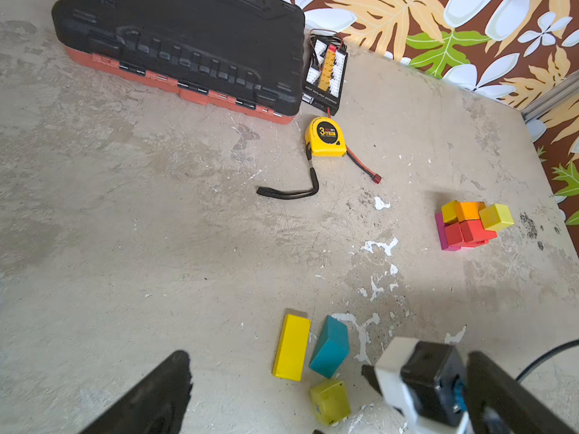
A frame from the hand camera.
Q: After rotating the image 360 degrees, is the yellow brick seen at [292, 349] on the right or left of the yellow cube seen at [495, 217]?
a: left b: right
A: a
Q: Suppose the yellow cube seen at [495, 217] stays put and the teal block seen at [330, 352] is blown away from it. Would the teal block seen at [330, 352] drift to the right in the photo?
a: yes b: no
A: b
